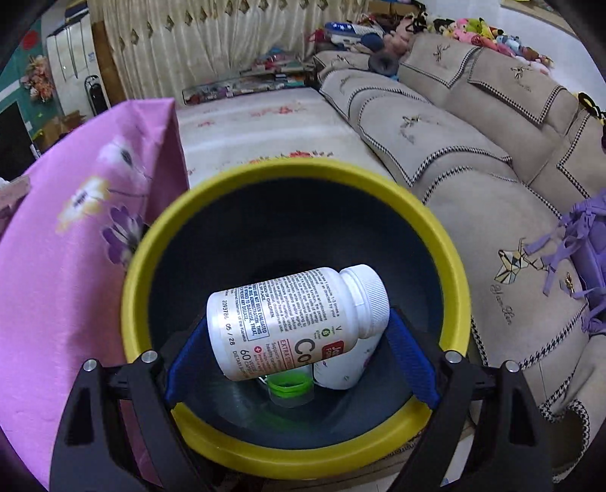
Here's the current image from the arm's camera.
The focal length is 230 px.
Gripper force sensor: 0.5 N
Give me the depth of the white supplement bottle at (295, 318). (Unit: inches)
3.6 in.
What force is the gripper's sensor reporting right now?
The gripper force sensor is reporting 0.5 N.
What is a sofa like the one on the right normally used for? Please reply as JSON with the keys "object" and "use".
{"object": "sofa", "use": "sitting and relaxing on"}
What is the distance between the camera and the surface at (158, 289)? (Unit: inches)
5.8 in.
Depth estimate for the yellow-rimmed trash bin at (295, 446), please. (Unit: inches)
3.5 in.
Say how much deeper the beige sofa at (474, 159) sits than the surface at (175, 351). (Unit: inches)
20.2 in.
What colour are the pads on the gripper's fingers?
Bright blue
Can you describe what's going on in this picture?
A gripper with blue pads is holding a white bottle over a dark round container, which already has a few items inside. Around it is a living room with a long padded sofa, patterned curtains and a flowery cloth on the left. Stuffed toys are lined up along the top of the sofa.
